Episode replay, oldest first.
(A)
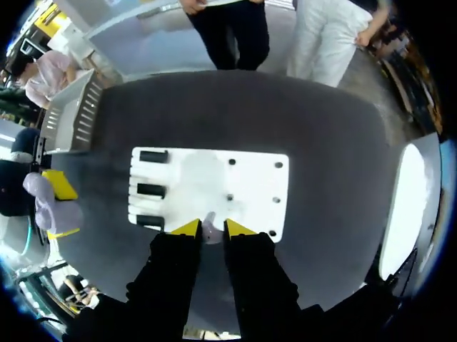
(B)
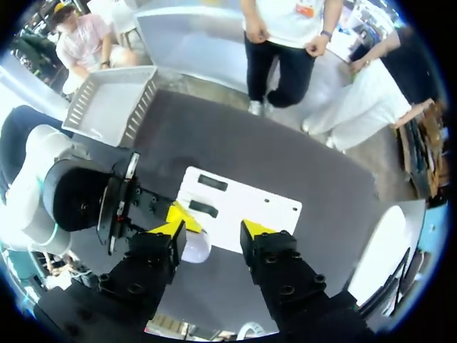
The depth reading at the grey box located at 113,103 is 14.9 inches.
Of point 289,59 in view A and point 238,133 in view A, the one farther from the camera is point 289,59 in view A.
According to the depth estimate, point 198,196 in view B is 13.1 inches from the camera.
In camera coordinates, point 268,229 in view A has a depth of 9.2 inches.
